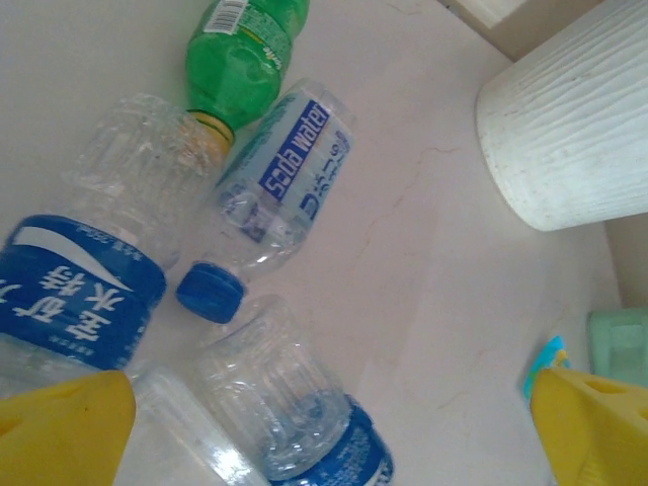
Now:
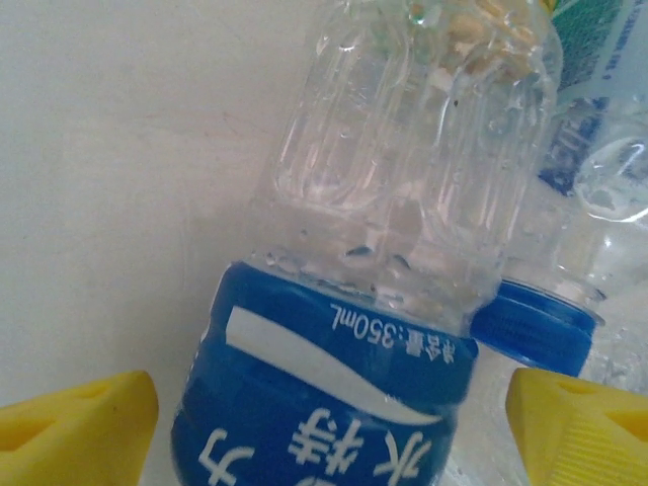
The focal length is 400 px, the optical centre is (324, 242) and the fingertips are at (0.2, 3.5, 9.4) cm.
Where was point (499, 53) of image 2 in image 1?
[181, 143]
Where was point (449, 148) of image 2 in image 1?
[150, 172]
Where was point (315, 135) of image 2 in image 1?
[90, 157]
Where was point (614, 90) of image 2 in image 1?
[245, 174]
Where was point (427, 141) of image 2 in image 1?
[139, 166]
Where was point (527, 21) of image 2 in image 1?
[198, 137]
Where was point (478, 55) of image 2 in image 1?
[170, 141]
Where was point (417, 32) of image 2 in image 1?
[143, 127]
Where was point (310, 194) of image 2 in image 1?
[80, 179]
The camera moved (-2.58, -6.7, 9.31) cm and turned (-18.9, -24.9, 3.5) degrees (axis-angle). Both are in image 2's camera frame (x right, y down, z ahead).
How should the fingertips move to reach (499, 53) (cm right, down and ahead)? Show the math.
Match in image 1: (181, 143)
Lens distortion: small
With the camera's turn undone = (181, 143) rotated by (18.9, 24.9, -3.5) degrees = (344, 0)
Shift in x = 344 - 499 = -155 px
Pixels from centre = 344 - 324 = 20 px
Depth = (focal length × move right - pixels from centre × move ahead) / shift = (400 × (-2.58) - 20 × 9.31) / (-155) = (-1032 - 186.2) / (-155) = -1218.2 / (-155) = 7.9 cm
Right of the camera = (x - centre x) × depth / focal length = (499 - 324) × 7.9 / 400 = 3.5 cm
Down from the camera = (y - centre y) × depth / focal length = (53 - 242) × 7.9 / 400 = -3.7 cm
From the fingertips = (right, down, depth) - fingertips = (3.5, -3.7, 7.9) - (0.2, 3.5, 9.4) = (3.3, -7.2, -1.5) cm
Between the fingers? no
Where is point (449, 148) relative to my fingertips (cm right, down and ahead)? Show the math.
Match in image 1: (150, 172)
Lens distortion: small
With the camera's turn undone = (150, 172) rotated by (18.9, 24.9, -3.5) degrees = (319, 40)
Shift in x = 319 - 449 = -130 px
Pixels from centre = 319 - 324 = -5 px
Depth = (focal length × move right - pixels from centre × move ahead) / shift = (400 × (-2.58) - (-5) × 9.31) / (-130) = (-1032 - (-46.55)) / (-130) = -985.45 / (-130) = 7.6 cm
Right of the camera = (x - centre x) × depth / focal length = (449 - 324) × 7.6 / 400 = 2.4 cm
Down from the camera = (y - centre y) × depth / focal length = (148 - 242) × 7.6 / 400 = -1.8 cm
From the fingertips = (right, down, depth) - fingertips = (2.4, -1.8, 7.6) - (0.2, 3.5, 9.4) = (2.2, -5.3, -1.8) cm
Between the fingers? no
